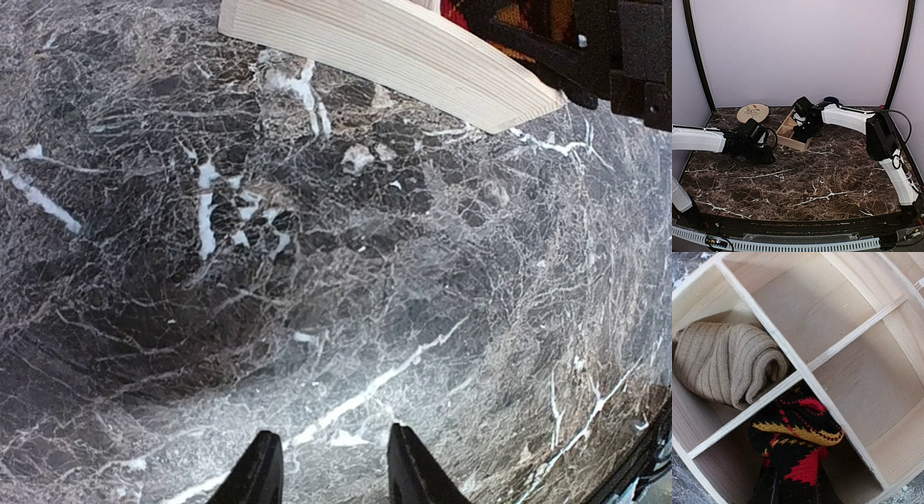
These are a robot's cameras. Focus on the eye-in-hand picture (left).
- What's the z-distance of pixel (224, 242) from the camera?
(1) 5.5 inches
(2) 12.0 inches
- 1
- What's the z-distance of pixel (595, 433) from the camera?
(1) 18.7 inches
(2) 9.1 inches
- 2
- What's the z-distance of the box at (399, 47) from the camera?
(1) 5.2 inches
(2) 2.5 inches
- 1
